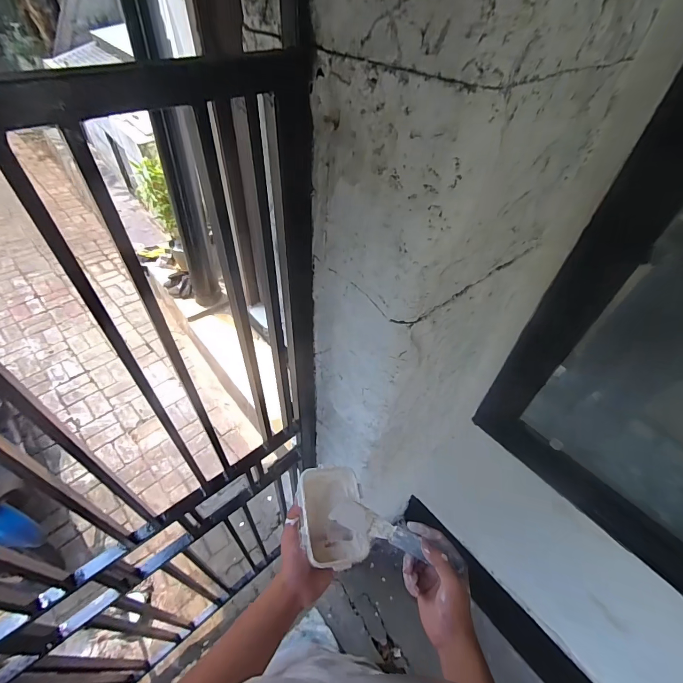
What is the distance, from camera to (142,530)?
0.846m

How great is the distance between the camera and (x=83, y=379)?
240.3 cm

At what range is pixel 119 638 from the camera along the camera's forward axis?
151.0 centimetres

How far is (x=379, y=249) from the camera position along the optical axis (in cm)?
52.5

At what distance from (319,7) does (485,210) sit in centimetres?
31.5

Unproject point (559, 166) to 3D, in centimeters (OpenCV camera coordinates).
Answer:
(35.5, -28.3, 58.4)

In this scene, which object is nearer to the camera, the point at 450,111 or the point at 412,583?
the point at 450,111

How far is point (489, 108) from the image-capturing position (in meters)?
0.350

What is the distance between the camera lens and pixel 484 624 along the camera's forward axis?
5.284 ft

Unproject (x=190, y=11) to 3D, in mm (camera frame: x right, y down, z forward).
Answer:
(-609, -1330, 1455)

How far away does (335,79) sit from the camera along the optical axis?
45.2 cm

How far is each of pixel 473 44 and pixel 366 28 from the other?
5.32 inches

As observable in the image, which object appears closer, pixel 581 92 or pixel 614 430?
pixel 581 92

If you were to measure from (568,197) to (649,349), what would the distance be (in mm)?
1405

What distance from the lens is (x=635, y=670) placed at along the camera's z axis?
1.062 metres

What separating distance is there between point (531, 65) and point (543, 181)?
0.251 metres

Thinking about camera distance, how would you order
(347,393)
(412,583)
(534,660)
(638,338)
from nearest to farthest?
(412,583)
(347,393)
(534,660)
(638,338)

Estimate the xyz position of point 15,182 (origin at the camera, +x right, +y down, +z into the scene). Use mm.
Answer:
(-309, -151, 339)

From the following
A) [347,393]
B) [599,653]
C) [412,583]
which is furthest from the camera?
[599,653]

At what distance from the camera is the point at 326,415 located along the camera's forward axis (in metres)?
1.049

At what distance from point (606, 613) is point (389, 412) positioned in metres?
1.040

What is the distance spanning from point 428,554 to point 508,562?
1.245 metres

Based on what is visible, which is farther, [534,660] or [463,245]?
[534,660]
